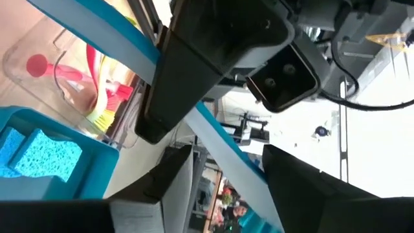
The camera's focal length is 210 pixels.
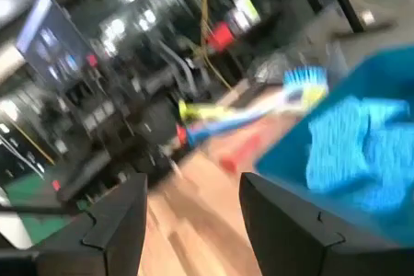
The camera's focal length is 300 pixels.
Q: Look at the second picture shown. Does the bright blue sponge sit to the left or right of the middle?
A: right
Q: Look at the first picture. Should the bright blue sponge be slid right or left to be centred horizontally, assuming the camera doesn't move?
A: right
